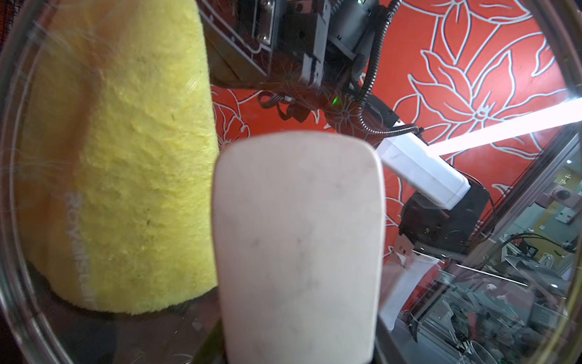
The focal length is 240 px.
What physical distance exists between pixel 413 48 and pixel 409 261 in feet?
1.77

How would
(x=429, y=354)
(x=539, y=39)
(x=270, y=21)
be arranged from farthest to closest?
(x=429, y=354) → (x=539, y=39) → (x=270, y=21)

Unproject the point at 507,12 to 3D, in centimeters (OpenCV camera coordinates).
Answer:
(54.6, -40.0, 56.3)

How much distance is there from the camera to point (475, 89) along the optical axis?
2.036 feet

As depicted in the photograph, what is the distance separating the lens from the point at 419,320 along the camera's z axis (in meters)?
0.81

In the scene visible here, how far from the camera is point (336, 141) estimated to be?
0.202 feet

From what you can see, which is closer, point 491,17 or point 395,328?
point 491,17

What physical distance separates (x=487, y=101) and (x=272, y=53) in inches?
28.58

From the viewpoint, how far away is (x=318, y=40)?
15.8 cm

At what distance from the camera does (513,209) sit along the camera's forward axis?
2.088 feet

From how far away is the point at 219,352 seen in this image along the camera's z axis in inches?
2.93

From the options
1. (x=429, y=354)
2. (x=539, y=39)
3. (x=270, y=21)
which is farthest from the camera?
(x=429, y=354)

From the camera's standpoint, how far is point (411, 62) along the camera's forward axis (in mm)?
642

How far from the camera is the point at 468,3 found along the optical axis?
0.58 m

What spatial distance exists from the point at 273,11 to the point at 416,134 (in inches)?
8.99

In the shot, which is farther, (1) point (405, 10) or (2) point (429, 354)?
(2) point (429, 354)

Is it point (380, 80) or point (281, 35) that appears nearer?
point (281, 35)

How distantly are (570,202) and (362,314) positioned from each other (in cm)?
85.9

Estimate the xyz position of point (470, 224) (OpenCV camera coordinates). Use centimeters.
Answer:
(27.2, 5.9, 35.7)

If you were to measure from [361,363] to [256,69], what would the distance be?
15.6cm

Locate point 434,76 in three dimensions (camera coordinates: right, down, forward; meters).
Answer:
(0.399, -0.274, 0.637)

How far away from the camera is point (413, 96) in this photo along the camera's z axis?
663 mm

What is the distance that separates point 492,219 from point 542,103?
314 millimetres
